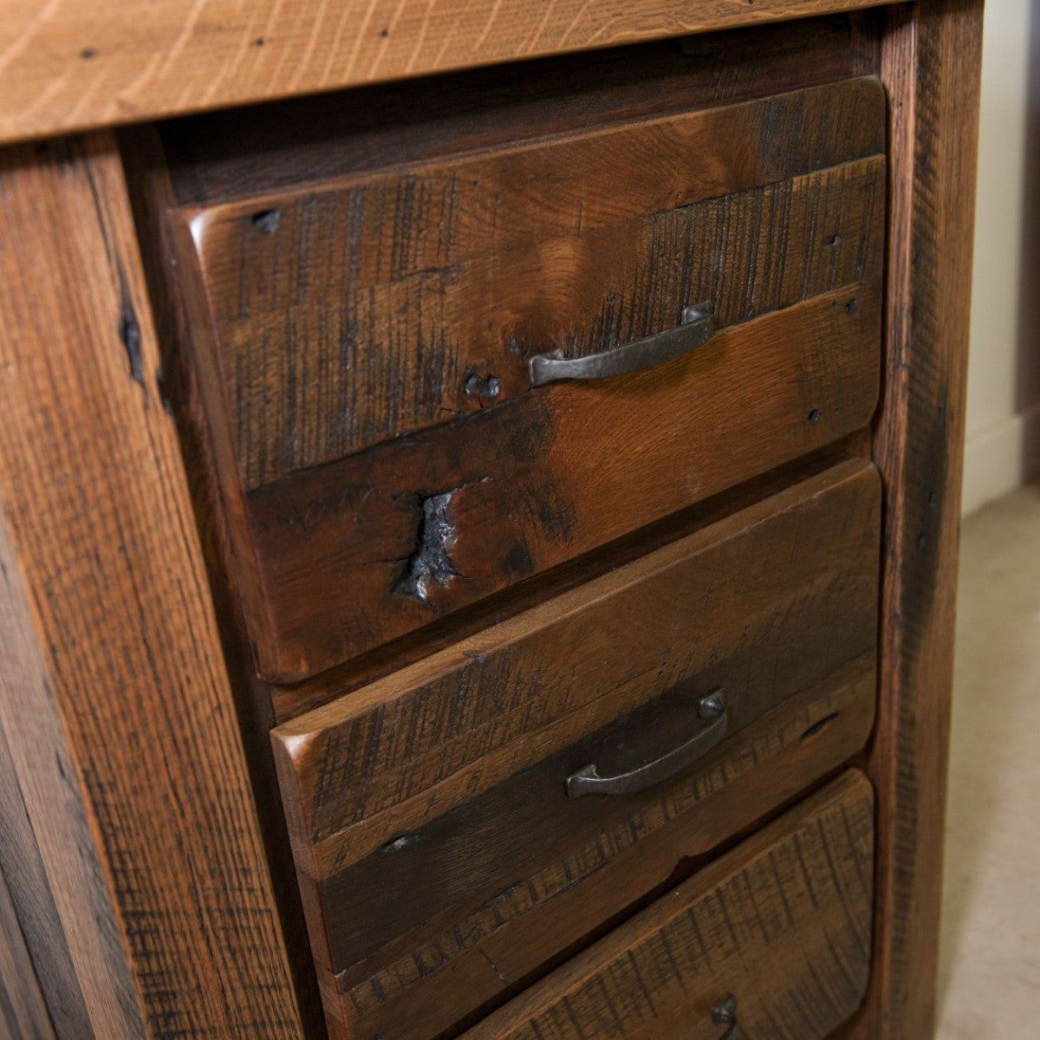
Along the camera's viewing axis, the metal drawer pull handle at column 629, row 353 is 106 centimetres out.
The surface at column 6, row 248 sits 86 centimetres from the camera.
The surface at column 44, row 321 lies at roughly 88 centimetres from the camera.
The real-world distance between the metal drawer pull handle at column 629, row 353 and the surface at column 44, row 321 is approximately 34 centimetres.
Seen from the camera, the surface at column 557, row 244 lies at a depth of 103 centimetres.
